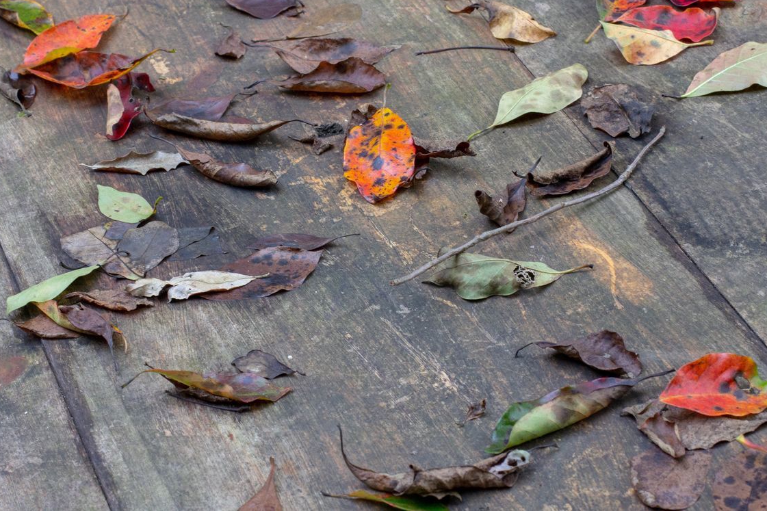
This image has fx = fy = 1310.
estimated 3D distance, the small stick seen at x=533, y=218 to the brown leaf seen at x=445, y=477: 0.176 m.
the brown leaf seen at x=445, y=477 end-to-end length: 0.085 m.
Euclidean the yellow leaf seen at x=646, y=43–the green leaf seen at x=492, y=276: 0.225 m.
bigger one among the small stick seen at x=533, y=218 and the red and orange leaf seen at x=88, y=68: The small stick.
